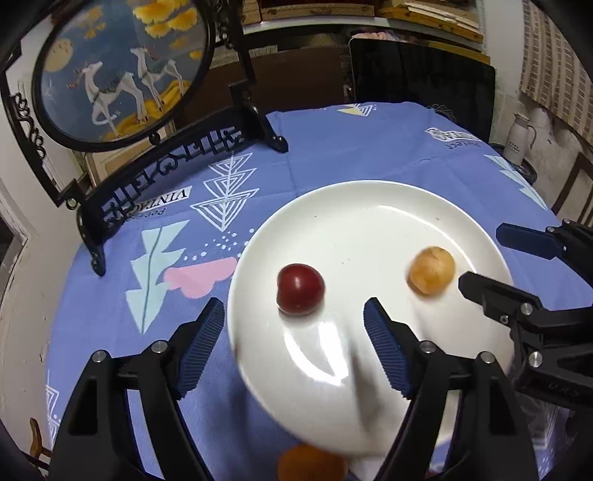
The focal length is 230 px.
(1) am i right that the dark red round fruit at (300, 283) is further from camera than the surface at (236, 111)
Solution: no
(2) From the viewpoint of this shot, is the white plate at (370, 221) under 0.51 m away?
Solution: yes
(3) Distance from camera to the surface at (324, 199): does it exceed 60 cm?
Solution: no
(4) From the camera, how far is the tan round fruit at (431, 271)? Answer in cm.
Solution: Around 15.9 cm.
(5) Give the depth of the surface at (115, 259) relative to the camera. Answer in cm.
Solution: It's roughly 27.5 cm from the lens.
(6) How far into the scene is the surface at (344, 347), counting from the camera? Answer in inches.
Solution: The depth is 6.4 in.
